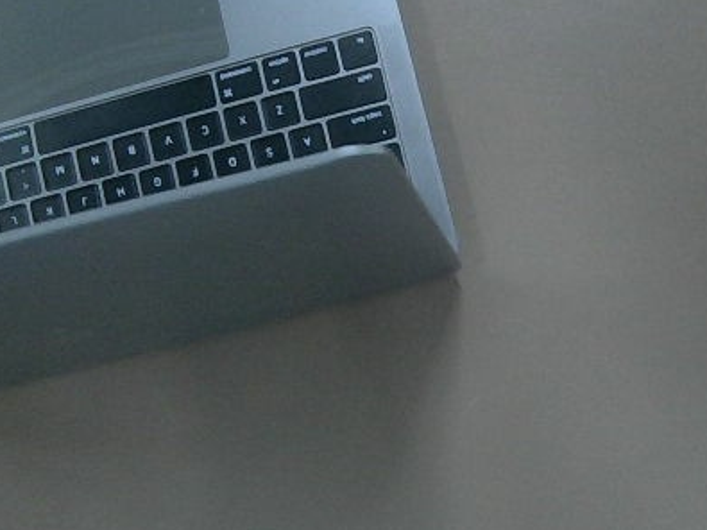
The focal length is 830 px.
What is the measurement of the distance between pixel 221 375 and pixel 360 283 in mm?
97

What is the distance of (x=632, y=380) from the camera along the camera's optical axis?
1.209 ft

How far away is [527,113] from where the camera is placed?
1.257ft

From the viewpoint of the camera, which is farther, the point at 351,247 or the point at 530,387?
the point at 530,387

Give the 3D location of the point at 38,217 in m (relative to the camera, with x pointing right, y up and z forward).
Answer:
(-0.153, 0.023, 0.417)

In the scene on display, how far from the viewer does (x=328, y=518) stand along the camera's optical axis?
1.289 feet

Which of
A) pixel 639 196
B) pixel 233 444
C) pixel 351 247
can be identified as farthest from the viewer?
pixel 233 444

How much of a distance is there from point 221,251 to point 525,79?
0.21 metres

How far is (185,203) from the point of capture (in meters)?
0.18

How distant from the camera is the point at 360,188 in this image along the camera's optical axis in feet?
0.67

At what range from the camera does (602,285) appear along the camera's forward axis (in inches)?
14.68

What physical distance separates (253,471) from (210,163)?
0.15 meters

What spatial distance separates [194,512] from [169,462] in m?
0.03

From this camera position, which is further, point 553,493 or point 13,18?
point 13,18

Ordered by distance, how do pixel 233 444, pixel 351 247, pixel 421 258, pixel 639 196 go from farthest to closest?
pixel 233 444
pixel 639 196
pixel 421 258
pixel 351 247

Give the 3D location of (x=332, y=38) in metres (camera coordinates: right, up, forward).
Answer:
(-0.010, 0.108, 0.394)

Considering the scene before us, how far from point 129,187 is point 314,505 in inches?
6.91

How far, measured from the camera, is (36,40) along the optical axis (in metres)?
0.42

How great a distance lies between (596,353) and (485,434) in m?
0.06

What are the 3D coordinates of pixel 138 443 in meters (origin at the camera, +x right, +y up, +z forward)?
(-0.103, -0.086, 0.412)

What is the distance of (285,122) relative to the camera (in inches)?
15.55

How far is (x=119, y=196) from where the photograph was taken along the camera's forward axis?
1.346 ft

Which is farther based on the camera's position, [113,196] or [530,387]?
[113,196]
